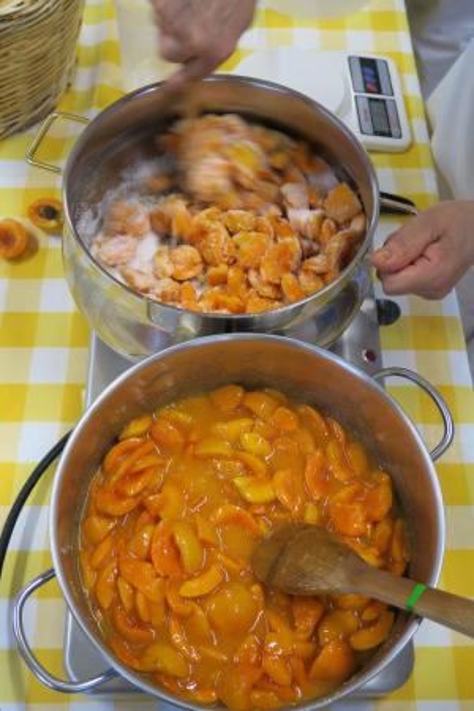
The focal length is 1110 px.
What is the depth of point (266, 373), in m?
1.202
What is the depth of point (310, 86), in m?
1.515
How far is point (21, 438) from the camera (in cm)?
128.6
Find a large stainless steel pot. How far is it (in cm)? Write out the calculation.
Pixel: (131, 142)
Opposite edges: (65, 231), (375, 184)
Apparent size = sqrt((375 - 65)^2 + (231 - 184)^2) = 314 px
Physical size ≈ 36.1 cm
Distance from the camera = focal length * physical size / apparent size = 1110 * 36.1 / 314 = 127.6 cm
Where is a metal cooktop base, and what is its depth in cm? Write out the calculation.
Pixel: (108, 372)
Opposite edges: (136, 691), (367, 299)
Apparent size = sqrt((367 - 136)^2 + (691 - 299)^2) = 455 px
Physical size ≈ 52.4 cm
Distance from the camera = focal length * physical size / apparent size = 1110 * 52.4 / 455 = 127.8 cm
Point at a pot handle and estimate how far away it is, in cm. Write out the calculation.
Pixel: (30, 654)
Opposite edges: (18, 594), (73, 692)
Apparent size = sqrt((73 - 18)^2 + (692 - 594)^2) = 112 px
Physical size ≈ 10.5 cm
Distance from the camera = focal length * physical size / apparent size = 1110 * 10.5 / 112 = 104.1 cm
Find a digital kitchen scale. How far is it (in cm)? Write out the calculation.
Pixel: (342, 89)
Opposite edges: (253, 52), (408, 124)
Apparent size = sqrt((408 - 253)^2 + (124 - 52)^2) = 171 px
Physical size ≈ 23.6 cm
Distance from the camera = focal length * physical size / apparent size = 1110 * 23.6 / 171 = 153.2 cm
